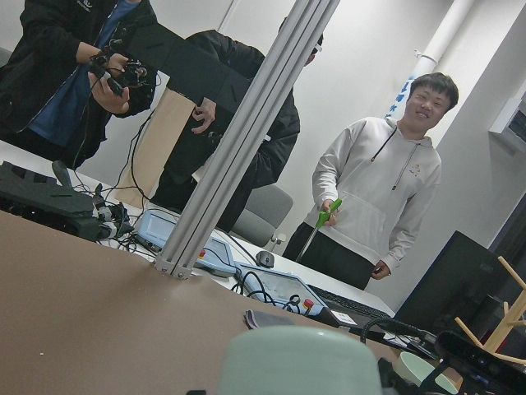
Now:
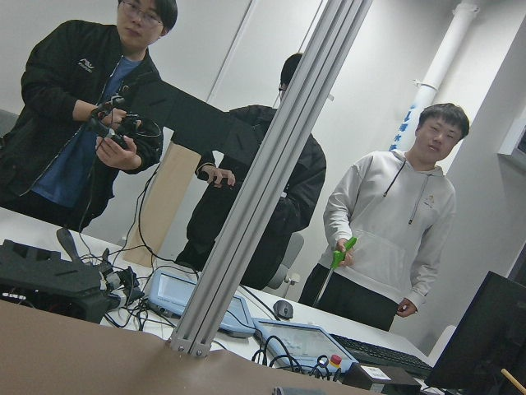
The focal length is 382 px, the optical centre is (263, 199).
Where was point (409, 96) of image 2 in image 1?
[409, 67]
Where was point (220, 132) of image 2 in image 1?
[216, 81]
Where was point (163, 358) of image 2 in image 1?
[148, 275]
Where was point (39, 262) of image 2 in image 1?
[36, 183]
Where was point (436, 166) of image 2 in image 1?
[426, 136]
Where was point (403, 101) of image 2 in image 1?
[402, 72]
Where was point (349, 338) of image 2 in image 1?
[325, 290]
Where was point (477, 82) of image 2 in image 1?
[477, 58]
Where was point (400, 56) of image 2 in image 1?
[404, 25]
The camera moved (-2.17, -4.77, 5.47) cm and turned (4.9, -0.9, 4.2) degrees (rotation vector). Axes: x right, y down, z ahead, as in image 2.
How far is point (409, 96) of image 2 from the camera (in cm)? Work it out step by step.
Match in image 1: (409, 67)
Lens distortion: small
Without the rotation = (409, 67) rotated by (-4.9, 0.9, -4.2) degrees = (403, 92)
Parallax in x = 403 - 409 = -6 px, too small to triangulate
Estimated depth ≈ 290.1 cm
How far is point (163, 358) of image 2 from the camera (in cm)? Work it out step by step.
Match in image 1: (148, 275)
Lens distortion: small
Without the rotation = (148, 275) rotated by (-4.9, 0.9, -4.2) degrees = (159, 317)
Parallax in y = 317 - 358 = -41 px
Pixels from centre = 317 - 199 = 118 px
Depth = (focal length * move down - pixels from centre * move ahead) / parallax = (382 * (-4.77) - 118 * 5.47) / (-41) = (-1822.14 - 645.46) / (-41) = -2467.6 / (-41) = 60.2 cm
